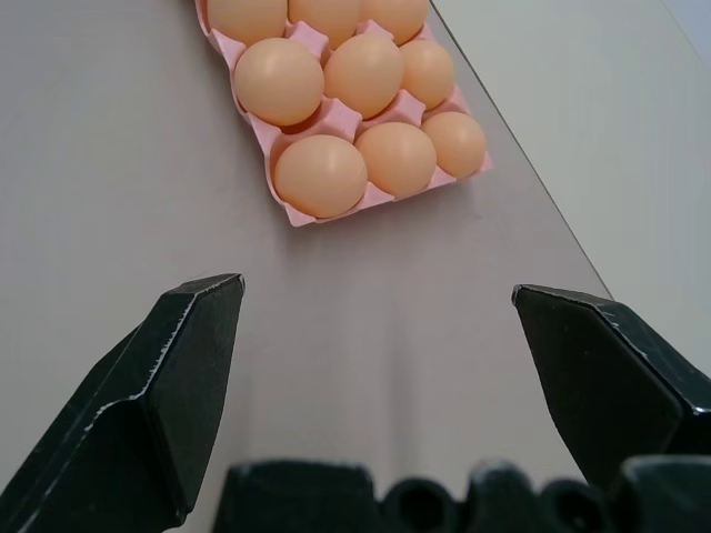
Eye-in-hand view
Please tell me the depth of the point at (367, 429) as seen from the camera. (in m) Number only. 0.202
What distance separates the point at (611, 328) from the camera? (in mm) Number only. 69
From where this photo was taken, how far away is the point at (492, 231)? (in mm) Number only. 279
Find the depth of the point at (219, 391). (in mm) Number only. 86
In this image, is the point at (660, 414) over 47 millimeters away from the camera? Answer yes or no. Yes
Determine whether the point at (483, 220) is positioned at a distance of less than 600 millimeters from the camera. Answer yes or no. Yes
